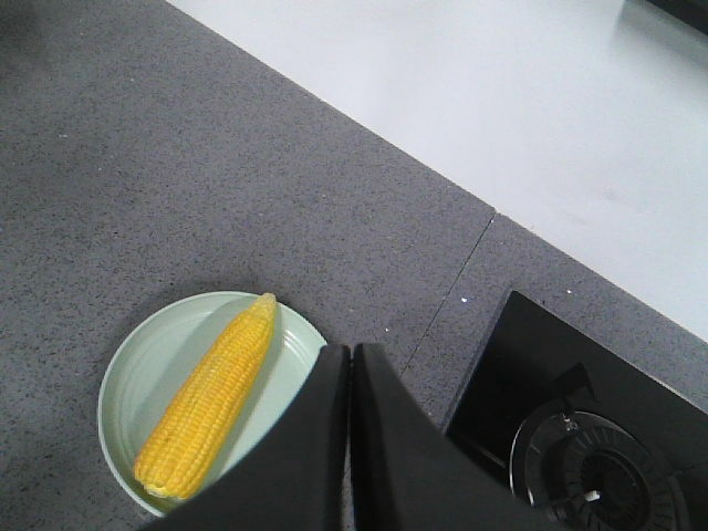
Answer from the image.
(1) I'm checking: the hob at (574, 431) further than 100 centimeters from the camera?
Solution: No
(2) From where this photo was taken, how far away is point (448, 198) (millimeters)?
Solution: 684 millimeters, roughly.
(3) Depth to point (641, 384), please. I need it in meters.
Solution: 0.597 meters or so.
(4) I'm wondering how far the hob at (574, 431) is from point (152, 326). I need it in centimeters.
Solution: They're about 39.1 centimeters apart.
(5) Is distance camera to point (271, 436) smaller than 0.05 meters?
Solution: No
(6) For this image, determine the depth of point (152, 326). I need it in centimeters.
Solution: I'd estimate 46.6 centimeters.
